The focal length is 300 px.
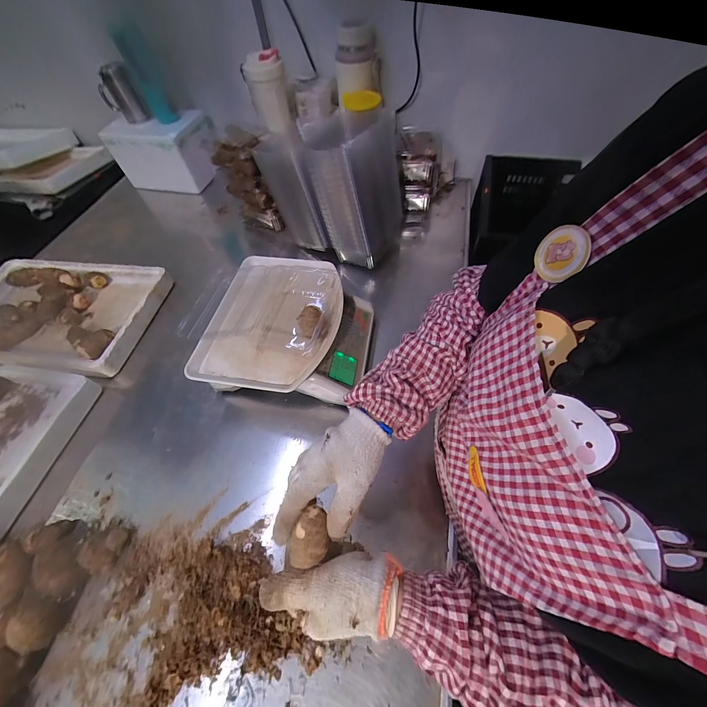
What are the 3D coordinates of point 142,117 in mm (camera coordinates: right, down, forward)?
(-767, -856, 1094)

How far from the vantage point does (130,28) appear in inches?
33.36

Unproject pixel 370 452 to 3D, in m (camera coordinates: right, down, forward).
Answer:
(0.018, 0.106, 0.321)

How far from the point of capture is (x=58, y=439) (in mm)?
549

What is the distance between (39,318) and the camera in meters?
0.726

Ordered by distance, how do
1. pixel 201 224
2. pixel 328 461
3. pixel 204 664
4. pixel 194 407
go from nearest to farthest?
pixel 328 461 < pixel 204 664 < pixel 194 407 < pixel 201 224

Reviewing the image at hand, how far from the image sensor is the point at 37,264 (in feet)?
2.830

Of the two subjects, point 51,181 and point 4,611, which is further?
point 51,181

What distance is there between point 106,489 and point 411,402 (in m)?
0.568

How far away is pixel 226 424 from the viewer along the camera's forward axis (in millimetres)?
587

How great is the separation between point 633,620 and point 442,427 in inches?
11.33

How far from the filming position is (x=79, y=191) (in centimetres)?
118.0

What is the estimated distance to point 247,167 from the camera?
81.1 cm

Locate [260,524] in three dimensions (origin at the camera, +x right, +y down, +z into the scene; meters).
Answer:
(-0.149, 0.274, 0.482)

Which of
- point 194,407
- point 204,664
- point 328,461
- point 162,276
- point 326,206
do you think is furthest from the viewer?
point 162,276

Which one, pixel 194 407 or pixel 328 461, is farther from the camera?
pixel 194 407

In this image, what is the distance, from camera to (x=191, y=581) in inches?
17.13

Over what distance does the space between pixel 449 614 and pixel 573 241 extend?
319 mm

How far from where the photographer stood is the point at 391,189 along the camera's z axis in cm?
76.4

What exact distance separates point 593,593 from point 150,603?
1.827 feet

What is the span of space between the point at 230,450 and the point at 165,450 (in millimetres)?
127

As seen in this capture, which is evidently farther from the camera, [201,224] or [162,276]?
[201,224]

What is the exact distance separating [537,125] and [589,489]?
1036 mm
